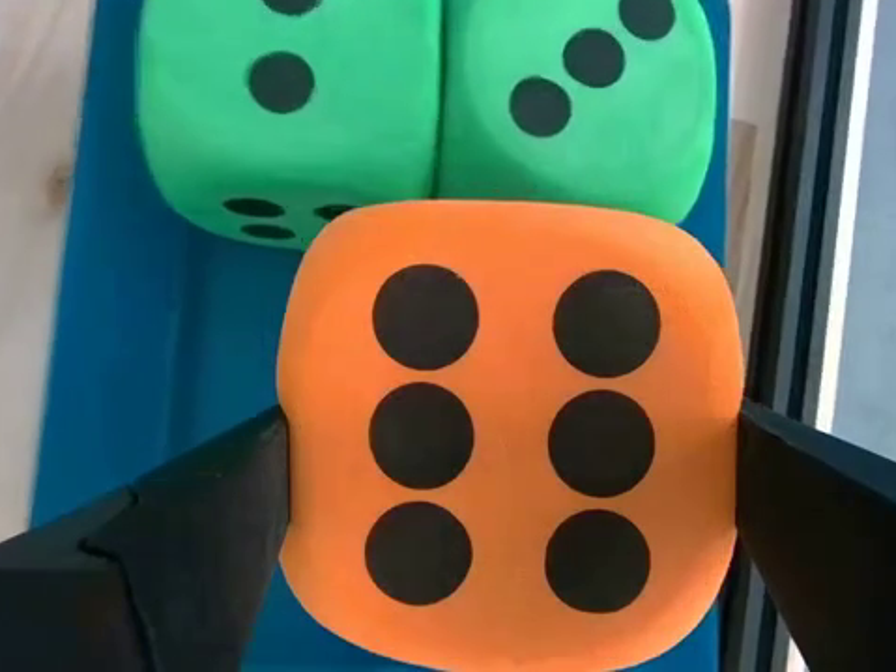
The orange-red die at x=509, y=350 and the green die at x=289, y=83 differ in distance from the gripper's fingertips, and the farther object is the green die.
Relative to the orange-red die at x=509, y=350, the teal dice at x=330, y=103 in camera depth is farther.
direction to move the teal dice to reach the orange-red die at x=509, y=350, left or right: right
Considering only the image's vertical axis, the way the teal dice lies from the orange-red die at x=509, y=350 is up.
